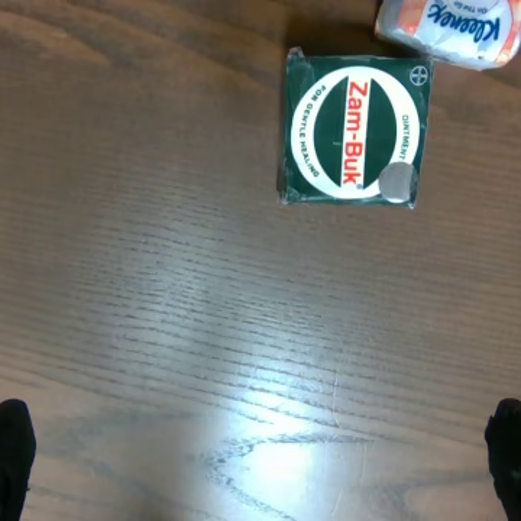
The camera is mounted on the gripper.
Sliding the square dark-green Zam-Buk ointment box at (356,110) over to the orange-and-white Kleenex tissue packet would move it in the image in this vertical direction: up.
In this photo, the way the orange-and-white Kleenex tissue packet must go, left or right, to reach the square dark-green Zam-Buk ointment box at (356,110) is left.
